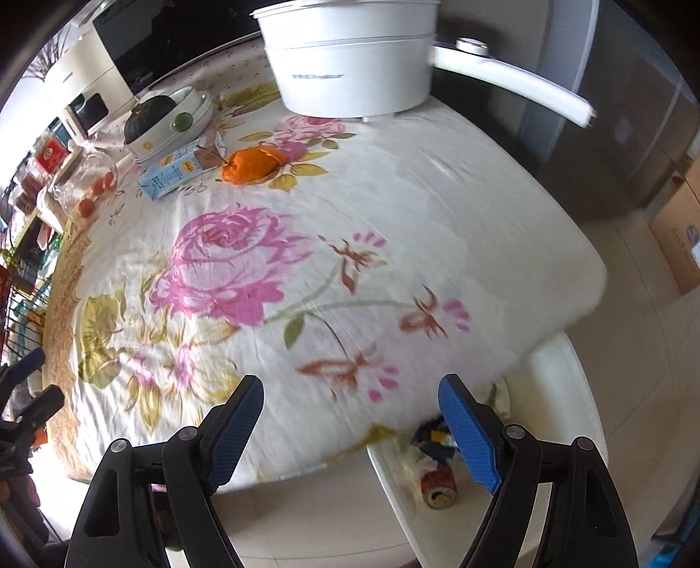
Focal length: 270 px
From the camera, how far is the orange peel, in centimeters? Number only. Write 'skip' for anything that's not in the picture. 23.8
Does the camera see point x=445, y=109 at a greater distance than point x=410, y=205? Write 1 for yes and 0 for no. 1
What's the depth of the light-blue carton in this frame, in centimeters? Number only. Write 'skip' for anything that's not in the picture. 25.4
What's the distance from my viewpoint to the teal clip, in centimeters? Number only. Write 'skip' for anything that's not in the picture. skip
If you measured straight from point x=243, y=144 to the can at x=437, y=485 with a ruler, what would you get, in centimeters? Number only. Write 'skip' for anything that's not in the picture. 55.6
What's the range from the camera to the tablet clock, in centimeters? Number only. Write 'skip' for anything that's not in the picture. skip
